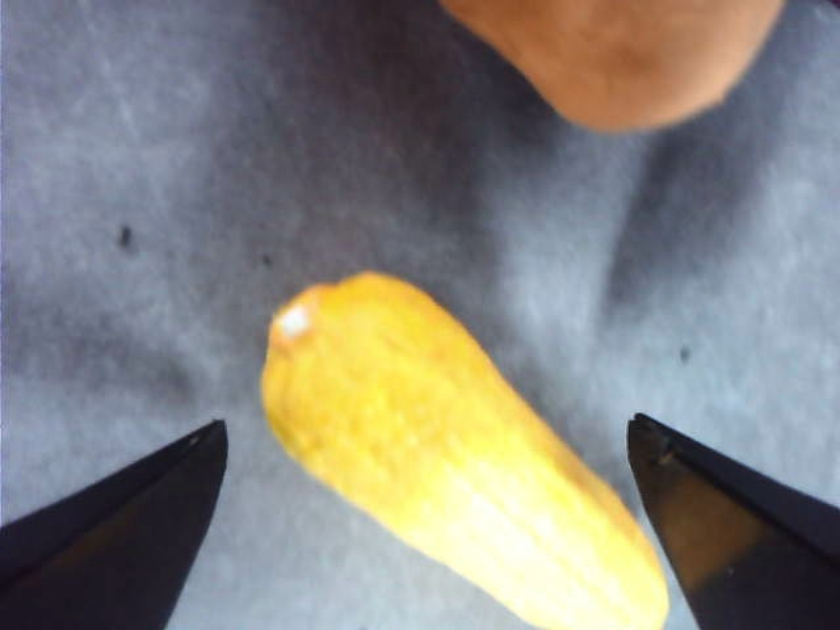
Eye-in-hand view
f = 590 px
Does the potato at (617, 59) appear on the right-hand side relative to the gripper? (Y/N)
Y

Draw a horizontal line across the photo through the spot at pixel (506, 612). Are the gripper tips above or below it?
In the photo, the gripper tips are above the spot at pixel (506, 612).

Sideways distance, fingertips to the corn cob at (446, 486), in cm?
That's 0.3 centimeters to the right.

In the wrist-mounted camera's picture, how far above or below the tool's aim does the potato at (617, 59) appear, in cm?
Move 7.7 centimeters up.

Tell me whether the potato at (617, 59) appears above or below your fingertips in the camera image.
The potato at (617, 59) appears above the fingertips in the camera image.

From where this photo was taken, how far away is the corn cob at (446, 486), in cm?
Close to 11.6 centimeters.

